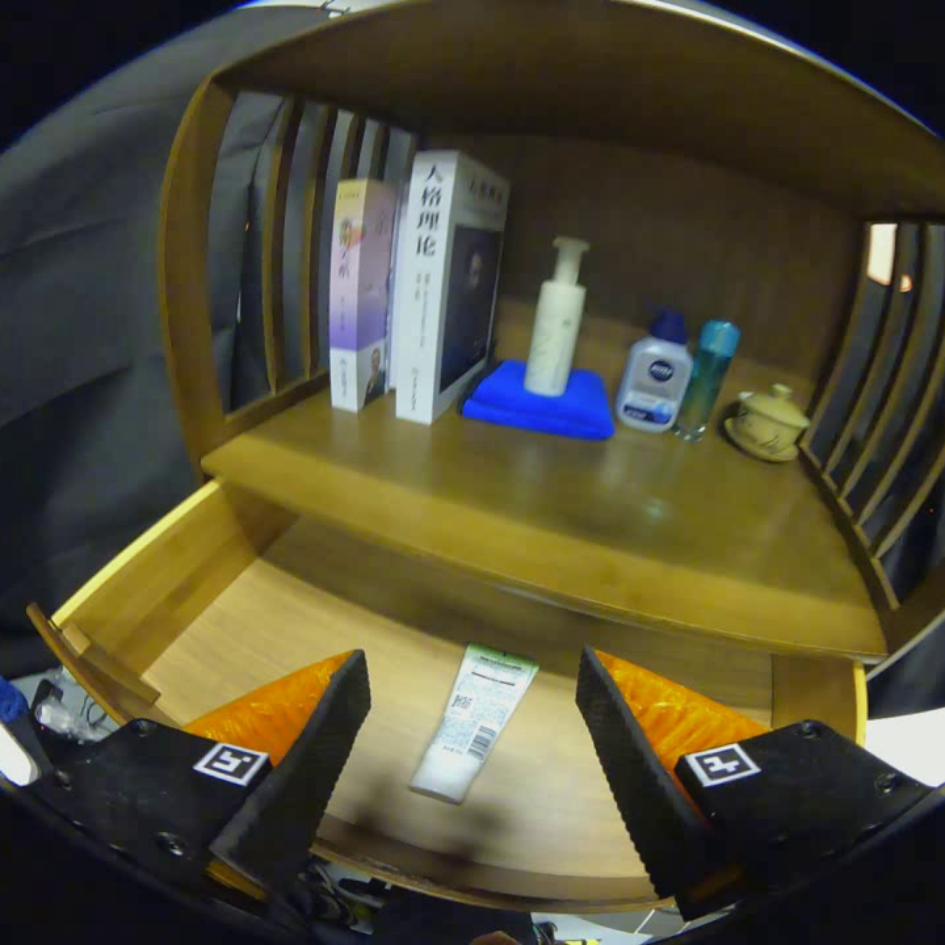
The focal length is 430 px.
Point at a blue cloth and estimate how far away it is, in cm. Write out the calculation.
Position in the image: (570, 415)
Edge pixels: (475, 390), (609, 408)
Apparent size = √((609 − 475)² + (408 − 390)²) = 135 px
Actual size ≈ 12.2 cm
Distance = focal length × actual size ÷ apparent size = 430 × 12.2 ÷ 135 = 38.9 cm
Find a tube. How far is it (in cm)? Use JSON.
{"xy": [494, 677], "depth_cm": 27.1}
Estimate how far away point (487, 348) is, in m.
0.439
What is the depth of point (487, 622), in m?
0.321
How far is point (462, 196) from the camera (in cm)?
24.7
